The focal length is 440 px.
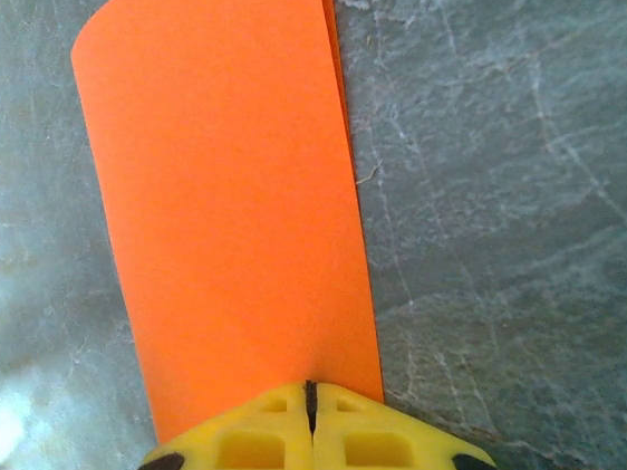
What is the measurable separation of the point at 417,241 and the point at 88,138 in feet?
0.426

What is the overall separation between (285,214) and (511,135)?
0.046m

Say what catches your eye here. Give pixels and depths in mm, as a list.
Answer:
- paper (224, 201): 102 mm

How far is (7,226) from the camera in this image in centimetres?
25.2

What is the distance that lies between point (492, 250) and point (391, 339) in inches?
1.00

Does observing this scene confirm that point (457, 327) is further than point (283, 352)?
No

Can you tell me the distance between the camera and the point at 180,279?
123 mm

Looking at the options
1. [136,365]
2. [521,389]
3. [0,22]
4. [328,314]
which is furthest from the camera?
[0,22]

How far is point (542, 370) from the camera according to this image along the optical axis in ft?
0.199

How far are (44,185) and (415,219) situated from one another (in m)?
0.186

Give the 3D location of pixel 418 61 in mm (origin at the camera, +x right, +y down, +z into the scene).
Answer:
(16, -26, 65)

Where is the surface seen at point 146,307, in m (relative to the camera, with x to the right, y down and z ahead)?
(-0.054, 0.024, 0.142)

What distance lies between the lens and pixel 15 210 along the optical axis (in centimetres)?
23.4

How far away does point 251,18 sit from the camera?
86 mm

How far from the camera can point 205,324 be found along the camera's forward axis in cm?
11.8

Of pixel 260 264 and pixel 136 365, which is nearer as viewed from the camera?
pixel 260 264

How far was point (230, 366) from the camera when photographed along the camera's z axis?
0.371 feet

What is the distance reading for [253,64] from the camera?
8.8 cm
